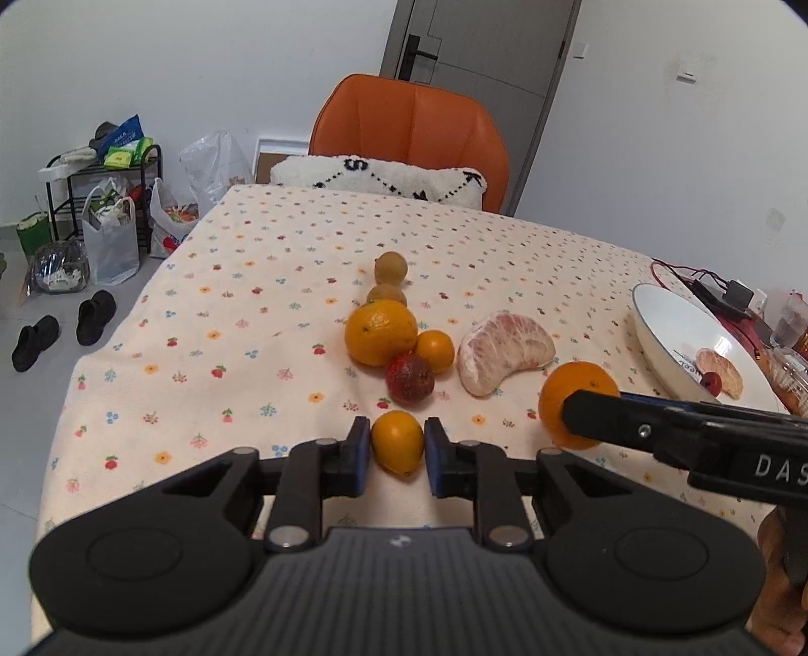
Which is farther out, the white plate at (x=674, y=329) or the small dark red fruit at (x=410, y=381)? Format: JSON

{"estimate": "white plate"}

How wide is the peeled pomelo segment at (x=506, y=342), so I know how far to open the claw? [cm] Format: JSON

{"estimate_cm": 3.9}

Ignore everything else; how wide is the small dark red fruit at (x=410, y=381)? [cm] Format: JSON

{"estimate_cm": 2.4}

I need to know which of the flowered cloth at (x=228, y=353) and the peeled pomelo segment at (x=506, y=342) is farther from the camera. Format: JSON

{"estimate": "peeled pomelo segment"}

